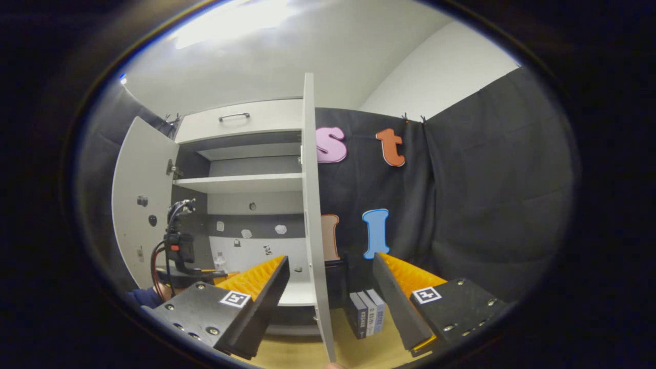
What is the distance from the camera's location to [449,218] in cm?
74.7

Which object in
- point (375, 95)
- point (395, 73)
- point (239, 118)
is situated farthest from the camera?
point (375, 95)

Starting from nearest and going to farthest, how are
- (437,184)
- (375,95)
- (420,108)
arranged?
(437,184), (420,108), (375,95)

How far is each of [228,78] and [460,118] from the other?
2.177 metres

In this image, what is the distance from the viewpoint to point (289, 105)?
49.5 centimetres

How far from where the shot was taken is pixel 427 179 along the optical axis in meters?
0.866

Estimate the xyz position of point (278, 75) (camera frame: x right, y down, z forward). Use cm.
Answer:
(-57.5, -143.0, 137.6)

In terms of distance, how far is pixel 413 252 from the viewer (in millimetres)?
787

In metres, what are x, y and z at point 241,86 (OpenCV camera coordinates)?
(-1.044, -1.366, 1.390)

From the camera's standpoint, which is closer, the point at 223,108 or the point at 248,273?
the point at 248,273

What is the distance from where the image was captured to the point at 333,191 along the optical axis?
2.642ft

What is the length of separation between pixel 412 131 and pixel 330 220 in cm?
85.1

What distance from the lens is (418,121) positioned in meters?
1.060

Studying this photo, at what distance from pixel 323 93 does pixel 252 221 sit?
2.004 meters

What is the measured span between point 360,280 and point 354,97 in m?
2.352

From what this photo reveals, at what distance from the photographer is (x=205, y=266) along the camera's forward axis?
51.4 centimetres

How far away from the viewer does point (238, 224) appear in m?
0.657

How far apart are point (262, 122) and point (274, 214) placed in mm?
450

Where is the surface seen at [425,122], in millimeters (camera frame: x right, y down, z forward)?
(705, -547, 971)

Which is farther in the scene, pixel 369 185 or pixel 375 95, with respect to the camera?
pixel 375 95

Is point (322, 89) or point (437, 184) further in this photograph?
point (322, 89)

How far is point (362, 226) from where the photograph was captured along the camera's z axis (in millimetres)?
801

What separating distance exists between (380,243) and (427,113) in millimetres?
1161
